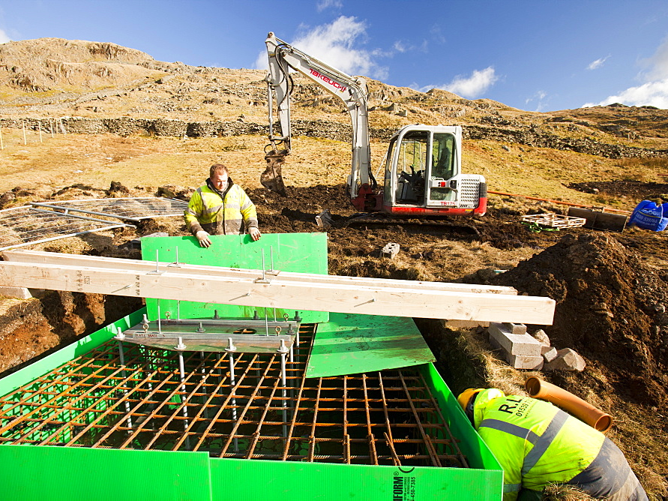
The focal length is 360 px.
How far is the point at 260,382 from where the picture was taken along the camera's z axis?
3800 millimetres

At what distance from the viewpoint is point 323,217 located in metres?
10.8

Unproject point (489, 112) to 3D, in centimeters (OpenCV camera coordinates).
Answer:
(2015, -1792, 4731)

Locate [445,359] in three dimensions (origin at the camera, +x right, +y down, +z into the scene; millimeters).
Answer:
(1429, 1396, 4676)

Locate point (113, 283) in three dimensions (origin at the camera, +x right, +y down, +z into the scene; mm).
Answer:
(-2206, 332, 3588)

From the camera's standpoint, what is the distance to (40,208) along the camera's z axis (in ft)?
31.0

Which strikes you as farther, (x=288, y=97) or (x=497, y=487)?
(x=288, y=97)

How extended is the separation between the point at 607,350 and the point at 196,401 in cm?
509

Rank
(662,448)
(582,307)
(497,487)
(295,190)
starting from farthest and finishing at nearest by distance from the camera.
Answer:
(295,190) > (582,307) > (662,448) > (497,487)

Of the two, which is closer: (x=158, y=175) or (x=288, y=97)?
(x=288, y=97)

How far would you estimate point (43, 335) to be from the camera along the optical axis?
507 cm

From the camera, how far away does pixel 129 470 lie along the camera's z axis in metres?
2.24

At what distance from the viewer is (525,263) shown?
581 centimetres

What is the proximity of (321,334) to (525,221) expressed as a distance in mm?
9348

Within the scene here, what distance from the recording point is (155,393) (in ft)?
13.4

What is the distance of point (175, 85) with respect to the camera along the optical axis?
157 ft

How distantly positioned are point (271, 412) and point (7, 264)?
3.43 meters

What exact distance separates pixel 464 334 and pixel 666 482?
2.09 m

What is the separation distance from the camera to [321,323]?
17.3 feet

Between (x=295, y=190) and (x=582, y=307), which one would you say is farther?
(x=295, y=190)

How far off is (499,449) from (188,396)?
2.92 metres

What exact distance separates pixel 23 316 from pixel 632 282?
8.11 m

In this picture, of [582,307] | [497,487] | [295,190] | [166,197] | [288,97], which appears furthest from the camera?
[295,190]
